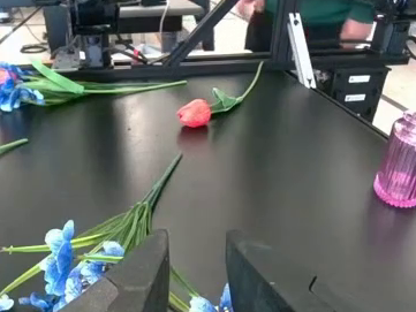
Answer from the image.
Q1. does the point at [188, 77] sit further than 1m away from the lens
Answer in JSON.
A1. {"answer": false}

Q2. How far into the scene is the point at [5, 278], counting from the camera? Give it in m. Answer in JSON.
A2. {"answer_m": 0.261}

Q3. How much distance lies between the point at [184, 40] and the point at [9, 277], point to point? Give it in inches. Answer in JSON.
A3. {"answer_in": 22.7}

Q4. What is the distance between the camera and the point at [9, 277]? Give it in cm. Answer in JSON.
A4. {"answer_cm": 26.4}

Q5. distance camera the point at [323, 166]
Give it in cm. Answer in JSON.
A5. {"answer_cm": 44.6}

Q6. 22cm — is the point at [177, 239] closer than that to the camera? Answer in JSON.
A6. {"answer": false}

